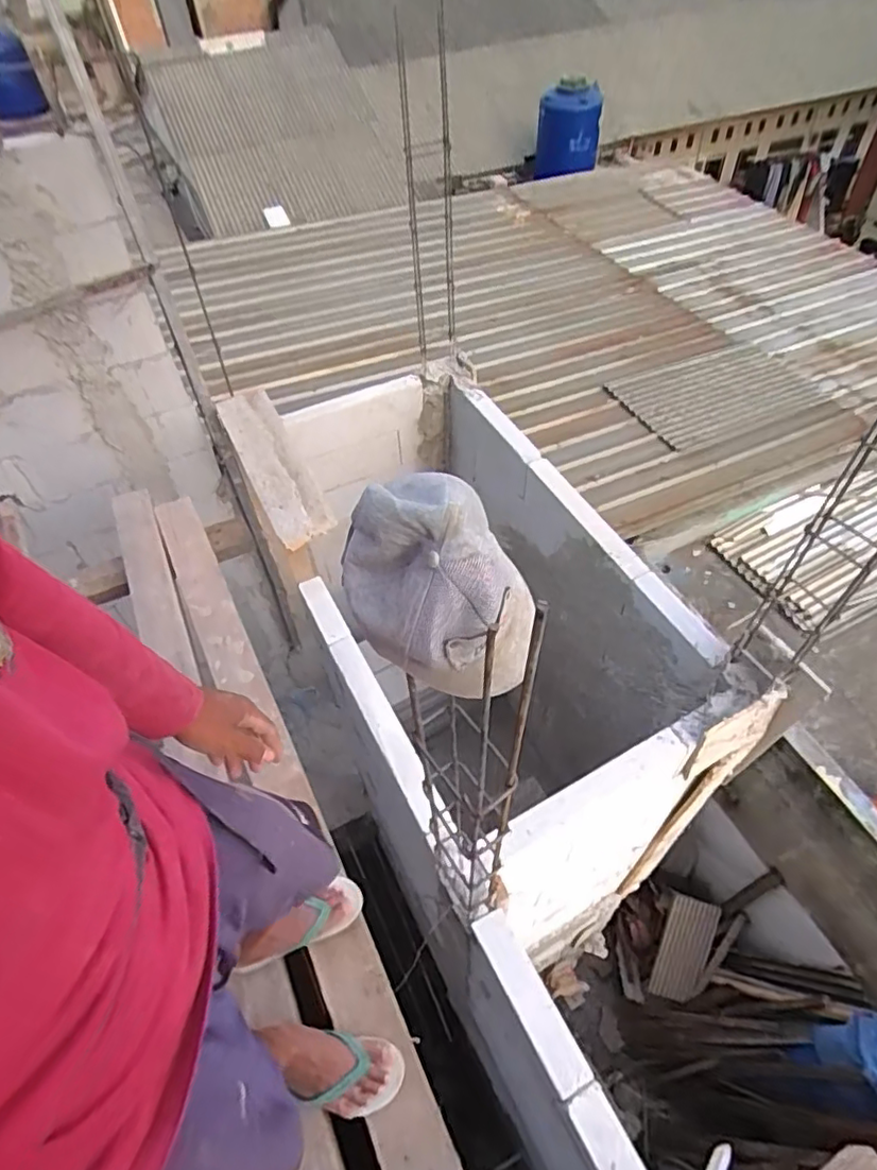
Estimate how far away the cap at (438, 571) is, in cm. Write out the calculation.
Endpoints: (443, 472), (443, 694)
Physical size: about 22.2 cm
Apparent size = 694 - 472 = 222 px
Focal length: about 640 px
Depth = focal length * physical size / apparent size = 640 * 22.2 / 222 = 64.0 cm
